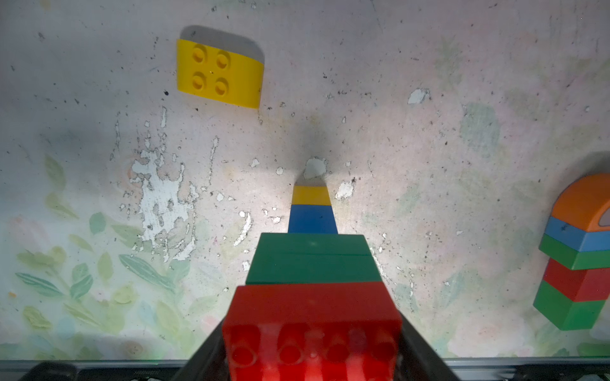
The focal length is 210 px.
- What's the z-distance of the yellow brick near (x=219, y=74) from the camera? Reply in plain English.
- Measured from the camera, the yellow brick near (x=219, y=74) is 15.5 cm away.
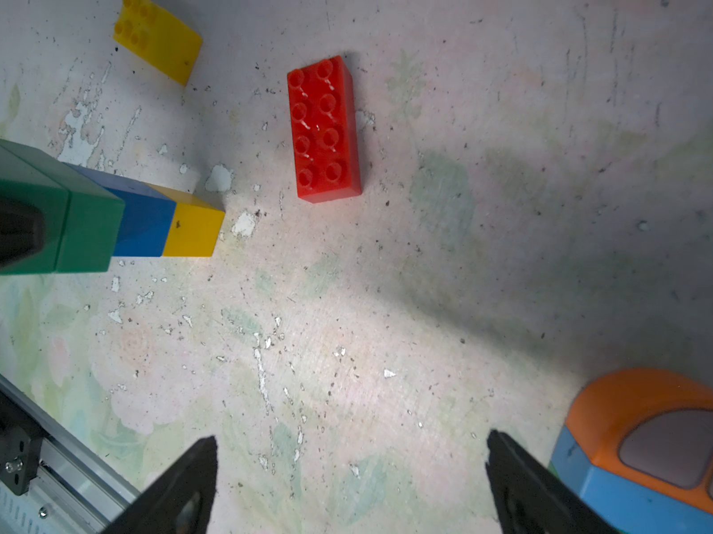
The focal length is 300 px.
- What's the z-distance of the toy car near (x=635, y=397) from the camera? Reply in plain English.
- Measured from the camera, the toy car near (x=635, y=397) is 12.2 cm away.
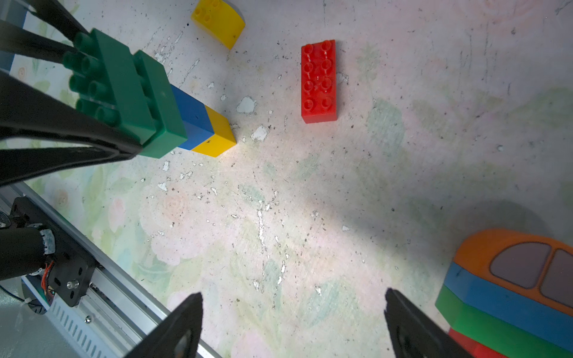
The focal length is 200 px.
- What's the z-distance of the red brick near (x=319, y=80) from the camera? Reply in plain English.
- Measured from the camera, the red brick near (x=319, y=80) is 18.4 cm away.
